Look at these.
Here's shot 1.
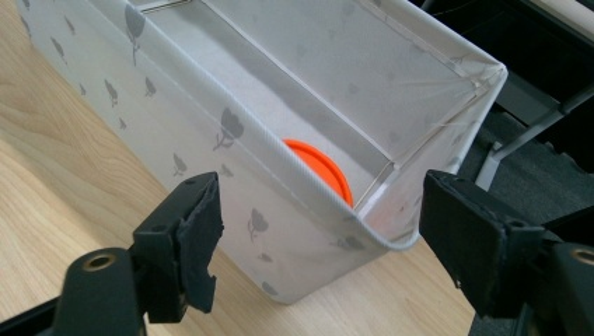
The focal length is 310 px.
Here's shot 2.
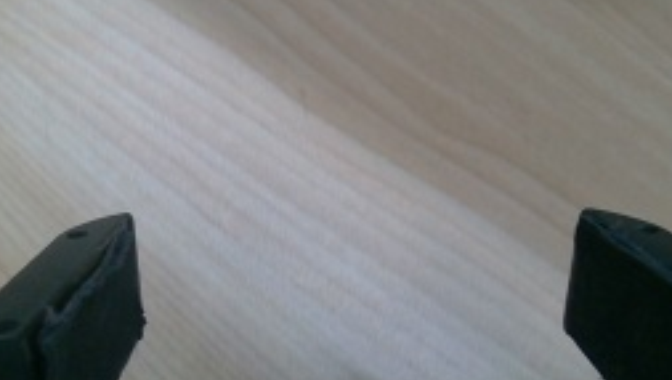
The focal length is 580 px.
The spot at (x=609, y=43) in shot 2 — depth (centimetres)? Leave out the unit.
21.0

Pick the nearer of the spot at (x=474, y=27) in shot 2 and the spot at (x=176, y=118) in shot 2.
spot at (x=176, y=118) in shot 2

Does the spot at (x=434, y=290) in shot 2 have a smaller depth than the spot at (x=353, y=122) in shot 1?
yes

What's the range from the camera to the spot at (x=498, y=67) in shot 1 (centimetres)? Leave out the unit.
31.0

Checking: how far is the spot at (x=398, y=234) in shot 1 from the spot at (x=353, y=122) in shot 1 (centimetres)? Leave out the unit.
30.1

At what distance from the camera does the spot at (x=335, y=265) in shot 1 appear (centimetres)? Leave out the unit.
19.8

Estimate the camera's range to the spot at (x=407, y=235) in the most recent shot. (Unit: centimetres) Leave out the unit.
15.2

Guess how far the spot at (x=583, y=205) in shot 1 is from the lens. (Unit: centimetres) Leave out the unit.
161.1

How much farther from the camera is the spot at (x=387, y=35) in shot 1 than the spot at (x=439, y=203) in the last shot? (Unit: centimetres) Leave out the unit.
21.0

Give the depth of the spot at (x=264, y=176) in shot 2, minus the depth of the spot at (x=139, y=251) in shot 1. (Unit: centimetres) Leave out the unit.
8.6

